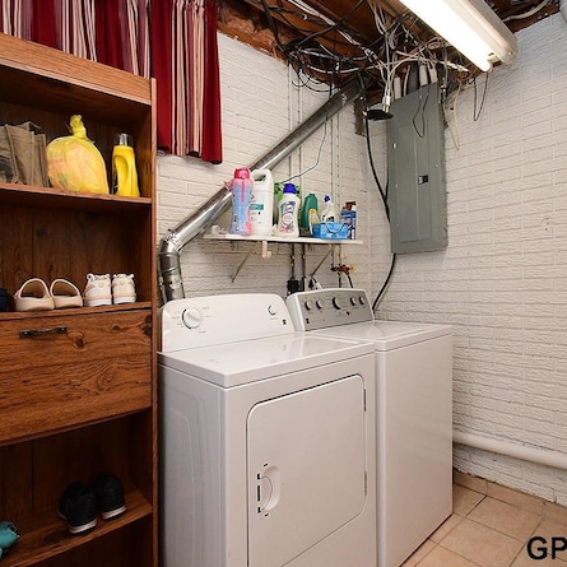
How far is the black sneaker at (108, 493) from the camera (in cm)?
132.4
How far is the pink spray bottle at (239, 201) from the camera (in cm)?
181.0
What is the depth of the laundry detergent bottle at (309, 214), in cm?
221.9
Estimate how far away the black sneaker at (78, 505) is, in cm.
127.0
